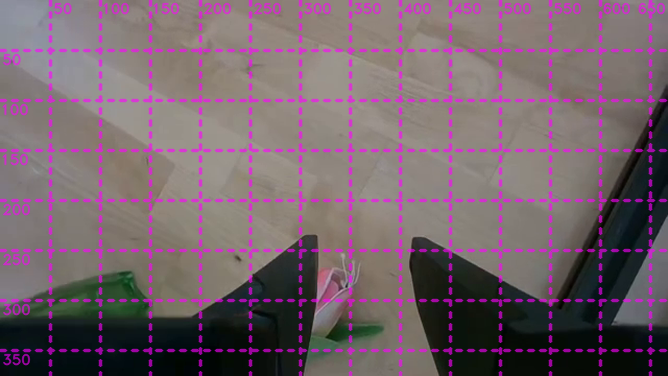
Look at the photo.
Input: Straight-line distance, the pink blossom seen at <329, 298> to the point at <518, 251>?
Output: around 0.122 m
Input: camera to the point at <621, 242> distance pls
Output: around 0.185 m
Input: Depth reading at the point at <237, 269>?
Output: around 0.255 m
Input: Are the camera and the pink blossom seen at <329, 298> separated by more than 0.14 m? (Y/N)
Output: Y
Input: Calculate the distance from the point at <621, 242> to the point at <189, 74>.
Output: around 0.337 m
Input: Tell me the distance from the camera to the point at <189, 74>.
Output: around 0.298 m
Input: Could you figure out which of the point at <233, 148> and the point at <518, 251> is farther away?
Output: the point at <233, 148>
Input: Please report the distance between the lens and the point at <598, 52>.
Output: around 0.220 m
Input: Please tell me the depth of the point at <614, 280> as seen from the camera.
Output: around 0.182 m
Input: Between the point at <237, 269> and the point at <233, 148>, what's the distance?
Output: around 0.096 m
